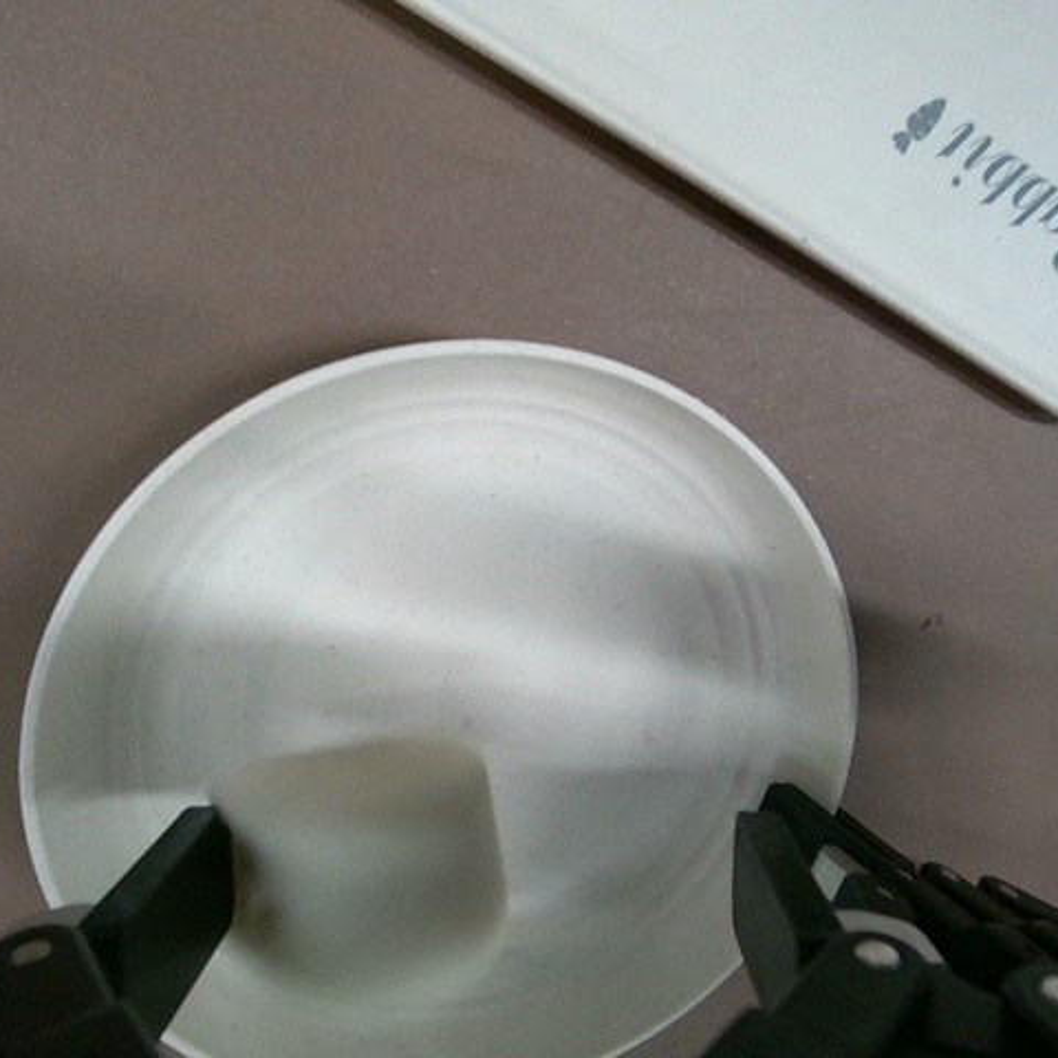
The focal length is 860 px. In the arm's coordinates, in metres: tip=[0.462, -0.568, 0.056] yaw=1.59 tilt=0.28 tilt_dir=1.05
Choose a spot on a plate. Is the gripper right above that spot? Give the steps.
Plate: pixel (488, 549)
Going straight down, the gripper lands at: (467, 813)
Offset right in the image ≈ 0.013 m
Offset up in the image ≈ 0.048 m
Image right, in the arm's axes = (cos(yaw), sin(yaw)) = (cos(1.59), sin(1.59)) = (-0.019, 1.000)
Image up, in the arm's axes = (-sin(yaw), cos(yaw)) = (-1.000, -0.019)
Move = offset right × image right + offset up × image up = 0.013 × (-0.019, 1.000) + 0.048 × (-1.000, -0.019) = (-0.048, 0.012) m
Goal = tip + move = (0.462, -0.568) + (-0.048, 0.012) = (0.414, -0.556) m
Length of the move = √((-0.048)² + 0.012²) = 0.049 m
Lined up (within 0.02 m)? 0.049 ≥ 0.02, so no
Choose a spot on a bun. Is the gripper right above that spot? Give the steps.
Bun: pixel (378, 849)
Going straight down, the gripper lands at: (467, 813)
Offset right in the image ≈ -0.020 m
Offset up in the image ≈ 0.006 m, ignoring height (the point only appears below the landing spot because of the viewpoint)
Image right, in the arm's axes = (cos(yaw), sin(yaw)) = (cos(1.59), sin(1.59)) = (-0.019, 1.000)
Image up, in the arm's axes = (-sin(yaw), cos(yaw)) = (-1.000, -0.019)
Move = offset right × image right + offset up × image up = -0.020 × (-0.019, 1.000) + 0.006 × (-1.000, -0.019) = (-0.006, -0.020) m
Goal = tip + move = (0.462, -0.568) + (-0.006, -0.020) = (0.456, -0.588) m
Length of the move = √((-0.006)² + (-0.020)²) = 0.021 m
Lined up (within 0.02 m)? 0.021 ≥ 0.02, so no
